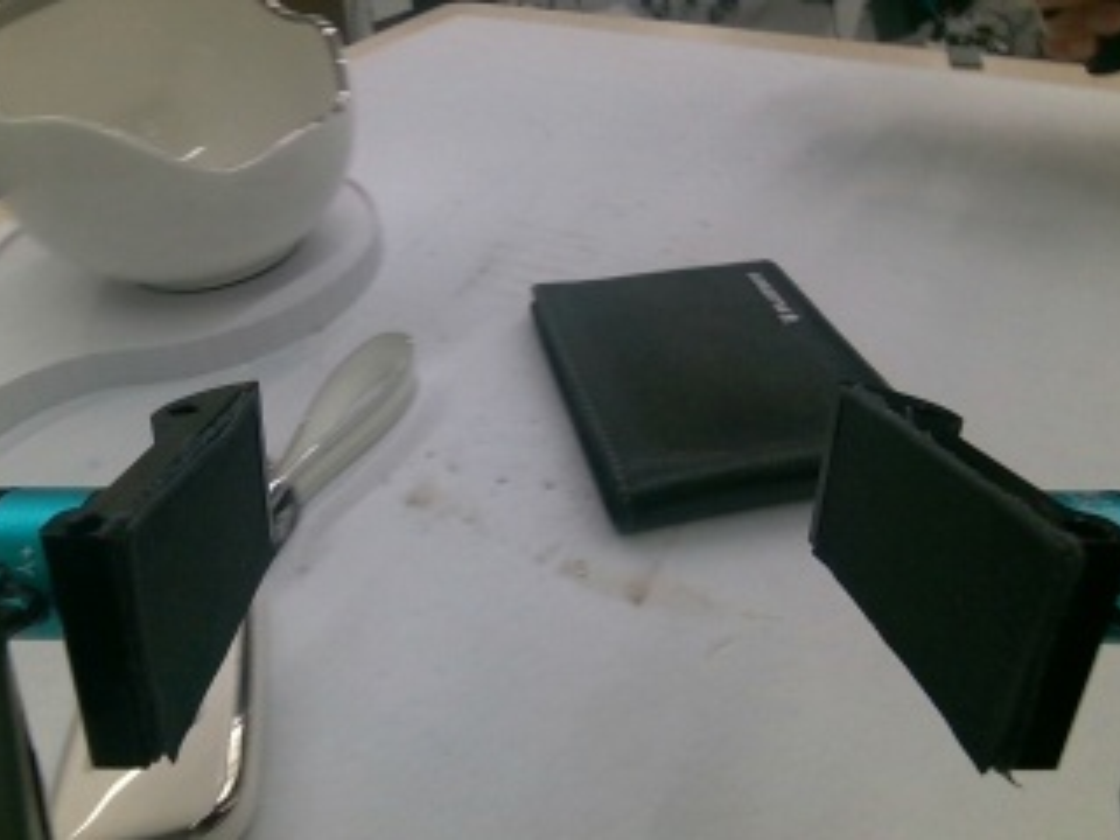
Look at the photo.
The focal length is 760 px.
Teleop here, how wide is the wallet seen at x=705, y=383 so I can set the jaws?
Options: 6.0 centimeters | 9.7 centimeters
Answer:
9.7 centimeters
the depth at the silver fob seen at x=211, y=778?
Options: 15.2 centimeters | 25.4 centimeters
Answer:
15.2 centimeters
